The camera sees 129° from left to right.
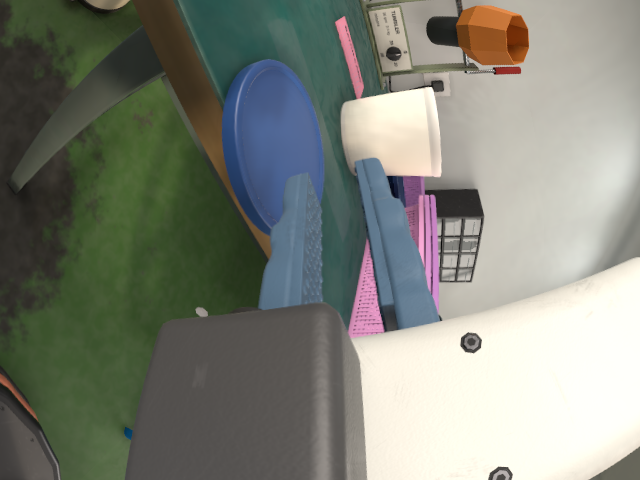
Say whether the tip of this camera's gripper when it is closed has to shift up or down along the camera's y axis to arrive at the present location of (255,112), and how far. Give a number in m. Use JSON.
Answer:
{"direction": "up", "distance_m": 0.043}

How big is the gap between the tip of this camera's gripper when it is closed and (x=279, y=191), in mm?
35

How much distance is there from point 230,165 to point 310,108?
106 millimetres

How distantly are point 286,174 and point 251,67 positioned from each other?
0.222ft

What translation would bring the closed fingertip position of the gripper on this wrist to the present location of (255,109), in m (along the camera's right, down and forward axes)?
(-0.032, -0.045, 0.002)

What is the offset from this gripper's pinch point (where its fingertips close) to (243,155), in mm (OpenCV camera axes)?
(-34, -16, -9)

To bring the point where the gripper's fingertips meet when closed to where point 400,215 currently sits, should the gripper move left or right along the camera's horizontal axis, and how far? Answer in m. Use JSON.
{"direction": "right", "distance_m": 0.028}

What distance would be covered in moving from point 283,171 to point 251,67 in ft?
0.211

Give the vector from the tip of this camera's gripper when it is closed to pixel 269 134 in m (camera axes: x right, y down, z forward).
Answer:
(-0.027, -0.035, 0.016)

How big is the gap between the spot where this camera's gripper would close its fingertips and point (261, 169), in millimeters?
33

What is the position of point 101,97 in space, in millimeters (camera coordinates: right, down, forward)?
(-190, -124, 175)

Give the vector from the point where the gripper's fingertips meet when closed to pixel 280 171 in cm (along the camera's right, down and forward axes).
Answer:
(-2.2, -1.6, 2.8)

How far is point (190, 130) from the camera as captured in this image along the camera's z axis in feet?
2.669

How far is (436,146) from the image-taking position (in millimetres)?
266

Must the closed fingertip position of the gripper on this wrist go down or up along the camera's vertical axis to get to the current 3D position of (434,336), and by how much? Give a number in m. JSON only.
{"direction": "down", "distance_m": 0.042}

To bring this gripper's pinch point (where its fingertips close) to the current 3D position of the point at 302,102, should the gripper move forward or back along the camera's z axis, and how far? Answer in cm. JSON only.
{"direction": "forward", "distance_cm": 5.6}

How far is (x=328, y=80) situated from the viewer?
0.877 ft

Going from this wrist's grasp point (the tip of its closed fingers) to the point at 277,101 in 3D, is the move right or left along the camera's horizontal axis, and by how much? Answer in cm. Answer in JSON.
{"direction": "left", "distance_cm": 2.4}

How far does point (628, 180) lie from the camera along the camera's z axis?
2.248 ft

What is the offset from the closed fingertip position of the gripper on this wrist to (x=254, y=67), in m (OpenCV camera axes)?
(-0.033, -0.068, -0.005)
